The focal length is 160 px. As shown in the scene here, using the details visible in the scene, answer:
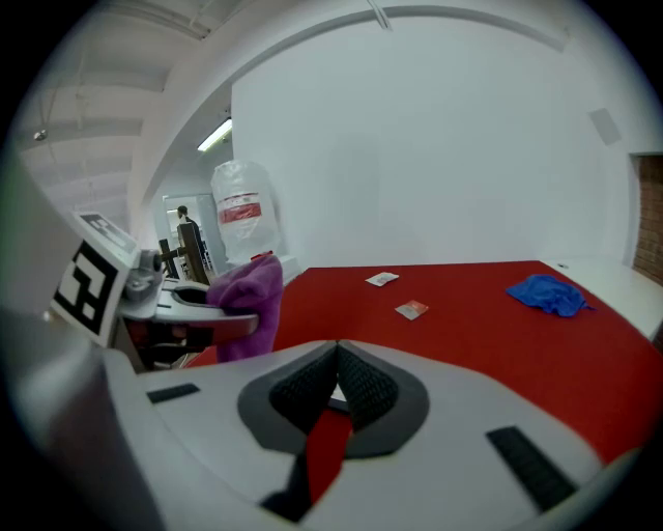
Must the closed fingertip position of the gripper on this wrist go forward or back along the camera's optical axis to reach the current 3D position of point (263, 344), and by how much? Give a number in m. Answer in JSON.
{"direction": "forward", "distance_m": 0.052}

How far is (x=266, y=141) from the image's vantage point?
690mm

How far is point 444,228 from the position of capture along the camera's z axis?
1.844 ft

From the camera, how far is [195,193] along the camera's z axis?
3250mm

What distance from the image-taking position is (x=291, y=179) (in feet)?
2.359

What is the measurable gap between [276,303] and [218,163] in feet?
15.229

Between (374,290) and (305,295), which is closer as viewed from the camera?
(374,290)

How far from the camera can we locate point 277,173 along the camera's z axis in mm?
734

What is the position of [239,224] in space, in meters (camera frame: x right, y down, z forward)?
(-0.387, -0.162, 0.578)

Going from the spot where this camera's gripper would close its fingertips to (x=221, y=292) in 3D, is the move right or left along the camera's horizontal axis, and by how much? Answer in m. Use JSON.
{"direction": "left", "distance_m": 0.113}

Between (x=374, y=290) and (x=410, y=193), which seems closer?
(x=374, y=290)

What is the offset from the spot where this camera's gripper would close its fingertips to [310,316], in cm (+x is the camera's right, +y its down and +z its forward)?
(-6.1, 9.8, 32.5)

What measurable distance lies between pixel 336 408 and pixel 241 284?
21.6 centimetres

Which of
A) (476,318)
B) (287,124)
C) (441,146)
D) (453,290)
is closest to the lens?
(476,318)

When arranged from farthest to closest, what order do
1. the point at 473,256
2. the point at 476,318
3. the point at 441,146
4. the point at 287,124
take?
the point at 287,124 > the point at 473,256 > the point at 441,146 > the point at 476,318

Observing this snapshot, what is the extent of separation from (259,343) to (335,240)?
0.635 m

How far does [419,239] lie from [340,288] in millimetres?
395

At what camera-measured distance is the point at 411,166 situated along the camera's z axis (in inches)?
20.84

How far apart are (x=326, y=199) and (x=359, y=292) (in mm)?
452

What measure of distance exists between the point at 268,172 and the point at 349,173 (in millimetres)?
453

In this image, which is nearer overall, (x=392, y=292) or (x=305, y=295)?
(x=392, y=292)

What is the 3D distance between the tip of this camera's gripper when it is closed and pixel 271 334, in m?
0.091

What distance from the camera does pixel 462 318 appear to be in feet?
0.994

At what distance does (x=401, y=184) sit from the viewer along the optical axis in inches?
22.36

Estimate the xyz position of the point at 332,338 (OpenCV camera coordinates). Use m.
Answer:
(-0.004, 0.171, 0.339)

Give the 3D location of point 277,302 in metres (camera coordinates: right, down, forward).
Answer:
(-0.061, 0.042, 0.161)

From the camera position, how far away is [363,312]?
1.359 ft
